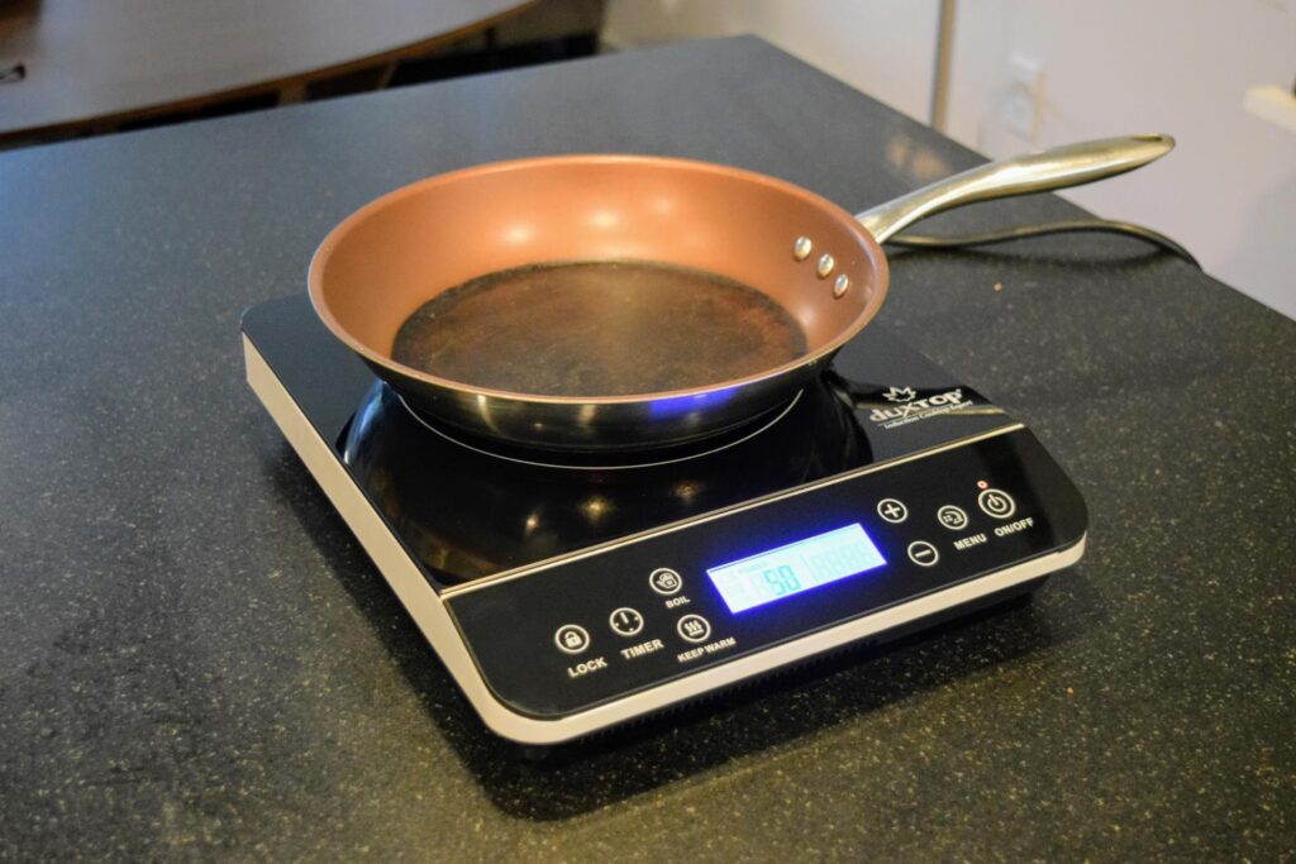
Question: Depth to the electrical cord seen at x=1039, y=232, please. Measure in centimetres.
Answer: 116.4 centimeters

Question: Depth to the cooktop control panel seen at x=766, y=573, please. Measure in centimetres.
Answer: 79.4 centimeters

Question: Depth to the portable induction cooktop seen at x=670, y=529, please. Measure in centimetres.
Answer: 80.5 centimeters

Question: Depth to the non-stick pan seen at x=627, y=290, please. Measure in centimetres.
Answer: 95.0 centimeters

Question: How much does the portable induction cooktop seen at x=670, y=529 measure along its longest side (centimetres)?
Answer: 30.5 centimeters

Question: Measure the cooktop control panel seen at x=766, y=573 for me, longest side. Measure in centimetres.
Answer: 25.0 centimeters

